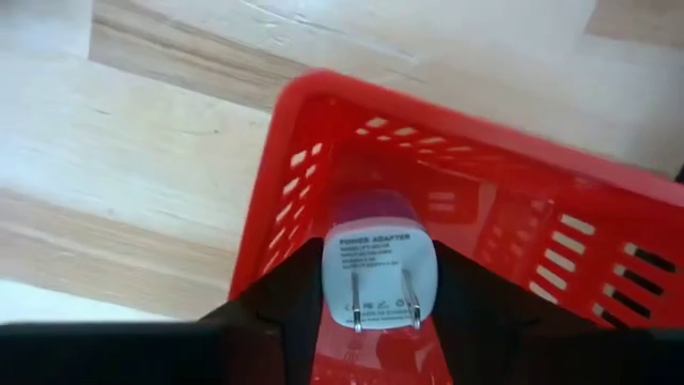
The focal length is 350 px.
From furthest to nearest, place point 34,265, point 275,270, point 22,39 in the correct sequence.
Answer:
point 34,265 > point 22,39 > point 275,270

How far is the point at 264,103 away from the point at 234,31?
0.024 metres

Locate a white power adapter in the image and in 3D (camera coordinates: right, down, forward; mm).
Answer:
(378, 274), at (9, 19, 82)

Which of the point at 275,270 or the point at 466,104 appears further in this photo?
the point at 466,104

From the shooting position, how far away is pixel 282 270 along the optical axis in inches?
3.18

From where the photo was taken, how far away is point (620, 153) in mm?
126

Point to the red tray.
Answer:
[320, 117]

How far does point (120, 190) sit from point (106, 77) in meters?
0.039

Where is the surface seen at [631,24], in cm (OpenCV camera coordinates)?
(9.6, -5.7, 11.5)

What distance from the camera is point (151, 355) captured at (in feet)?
0.119

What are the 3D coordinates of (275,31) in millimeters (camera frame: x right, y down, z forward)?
(-22, -53, 113)

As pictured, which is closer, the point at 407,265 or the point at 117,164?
the point at 407,265

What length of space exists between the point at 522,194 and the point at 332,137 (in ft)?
0.224

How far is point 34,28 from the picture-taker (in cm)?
11.0

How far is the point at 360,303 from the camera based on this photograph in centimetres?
8.3

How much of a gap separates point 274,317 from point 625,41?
0.142m

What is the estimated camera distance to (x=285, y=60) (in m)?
0.115

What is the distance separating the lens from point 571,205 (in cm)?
11.5

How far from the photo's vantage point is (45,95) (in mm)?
116
